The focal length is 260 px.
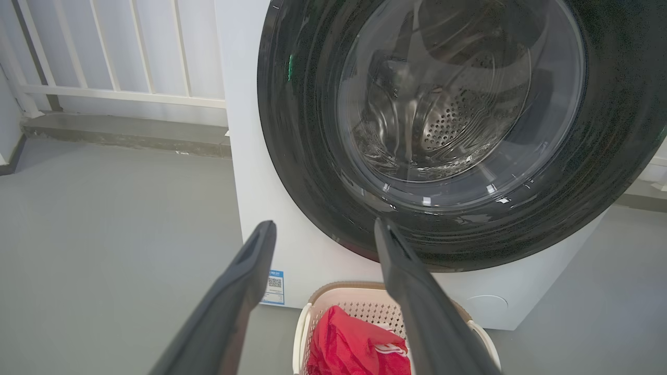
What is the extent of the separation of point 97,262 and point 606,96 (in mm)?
908

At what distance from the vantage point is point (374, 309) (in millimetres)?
458

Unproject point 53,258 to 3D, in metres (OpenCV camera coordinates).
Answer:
(-0.616, 0.172, 0.537)

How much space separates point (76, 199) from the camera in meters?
0.708

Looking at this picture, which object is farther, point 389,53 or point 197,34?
point 197,34

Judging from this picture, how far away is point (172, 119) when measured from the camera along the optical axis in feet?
3.769

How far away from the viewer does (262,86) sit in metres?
0.299

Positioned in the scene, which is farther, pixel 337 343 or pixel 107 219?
pixel 107 219

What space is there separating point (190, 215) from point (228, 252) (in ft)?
0.634

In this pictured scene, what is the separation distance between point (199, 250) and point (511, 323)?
0.715 meters

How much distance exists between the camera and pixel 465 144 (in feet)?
1.205

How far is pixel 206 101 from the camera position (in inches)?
40.64

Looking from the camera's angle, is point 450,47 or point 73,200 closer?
point 450,47

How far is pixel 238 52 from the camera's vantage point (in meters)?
0.302

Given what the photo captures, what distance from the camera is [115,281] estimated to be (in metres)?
0.515

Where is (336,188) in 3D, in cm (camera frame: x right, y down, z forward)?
(0.6, 1.1, 36.2)

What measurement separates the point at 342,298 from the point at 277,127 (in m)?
0.301
